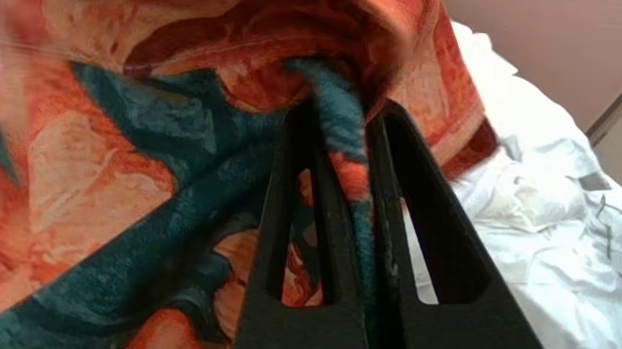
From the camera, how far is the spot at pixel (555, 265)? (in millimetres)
1049mm
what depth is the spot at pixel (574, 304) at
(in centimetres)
101.1cm
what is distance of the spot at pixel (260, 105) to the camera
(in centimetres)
12.5cm
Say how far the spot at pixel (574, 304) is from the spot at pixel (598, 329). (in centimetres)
4.7cm
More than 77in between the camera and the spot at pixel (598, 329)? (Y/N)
N
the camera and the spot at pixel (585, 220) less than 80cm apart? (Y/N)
N
